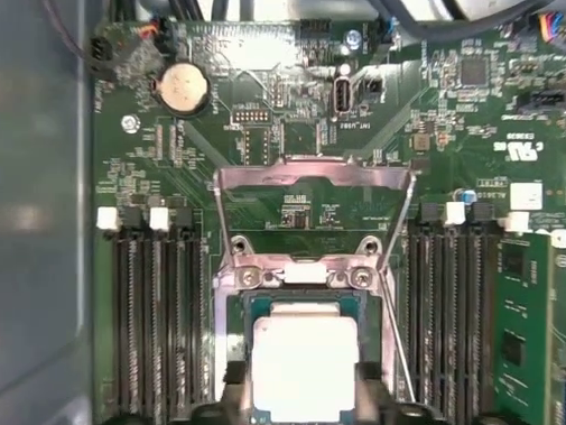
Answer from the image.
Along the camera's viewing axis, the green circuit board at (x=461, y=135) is 19 cm out.
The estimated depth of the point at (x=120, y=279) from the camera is 19 cm.
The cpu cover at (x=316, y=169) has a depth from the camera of 19 cm.
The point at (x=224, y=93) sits 19 cm from the camera.
